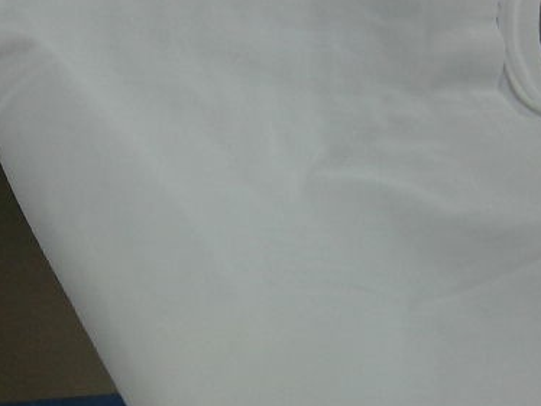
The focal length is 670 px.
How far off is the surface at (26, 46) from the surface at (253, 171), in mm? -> 115 millimeters.
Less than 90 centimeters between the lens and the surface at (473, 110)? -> Yes.
